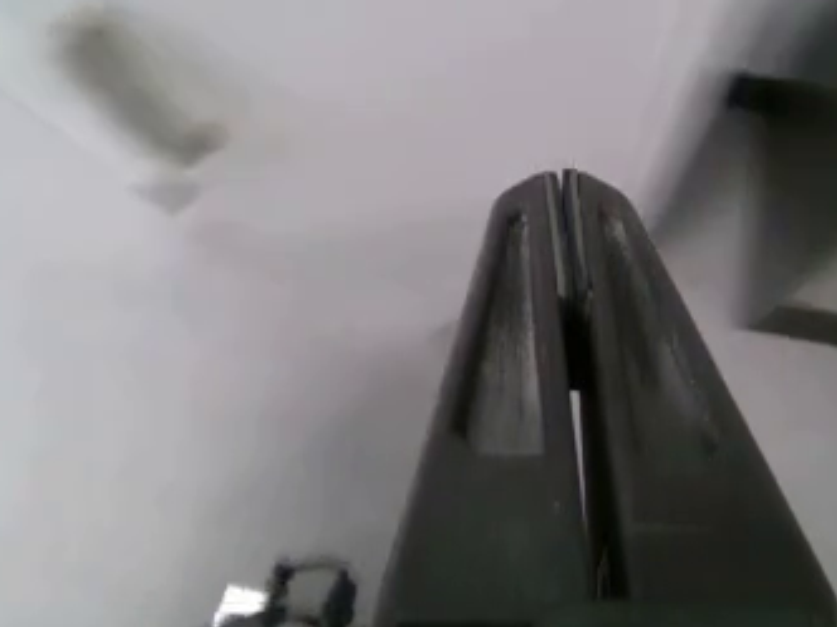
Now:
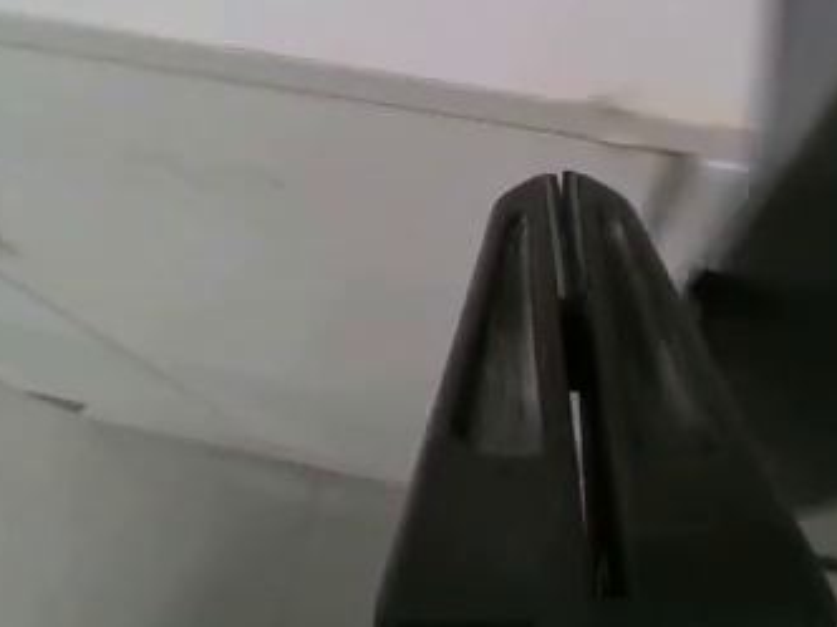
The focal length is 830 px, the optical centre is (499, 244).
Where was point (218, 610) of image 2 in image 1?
[338, 382]
